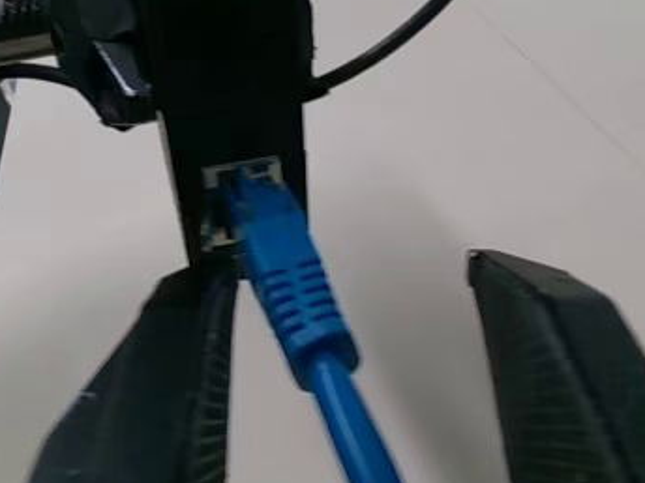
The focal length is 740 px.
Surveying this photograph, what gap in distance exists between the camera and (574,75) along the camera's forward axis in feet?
1.503

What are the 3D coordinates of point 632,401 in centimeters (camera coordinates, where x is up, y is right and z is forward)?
(-1.4, 2.7, 6.6)

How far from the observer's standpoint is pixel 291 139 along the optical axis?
0.440 feet

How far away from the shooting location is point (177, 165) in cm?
13.1

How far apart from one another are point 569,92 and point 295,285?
0.388m

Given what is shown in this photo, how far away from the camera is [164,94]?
0.123 metres

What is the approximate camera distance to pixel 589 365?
7.0cm

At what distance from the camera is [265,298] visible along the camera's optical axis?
0.339 ft

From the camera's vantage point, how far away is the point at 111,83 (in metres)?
0.136

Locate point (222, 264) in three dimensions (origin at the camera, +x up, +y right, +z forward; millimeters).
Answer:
(-3, -12, 87)

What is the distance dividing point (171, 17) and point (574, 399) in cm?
8.4

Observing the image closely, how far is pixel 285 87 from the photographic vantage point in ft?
0.421

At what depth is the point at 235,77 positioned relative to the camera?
125 millimetres

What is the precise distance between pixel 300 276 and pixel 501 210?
29.9 cm

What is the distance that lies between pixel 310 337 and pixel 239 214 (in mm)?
34

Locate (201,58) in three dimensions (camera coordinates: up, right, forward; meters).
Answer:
(0.031, -0.020, 0.121)
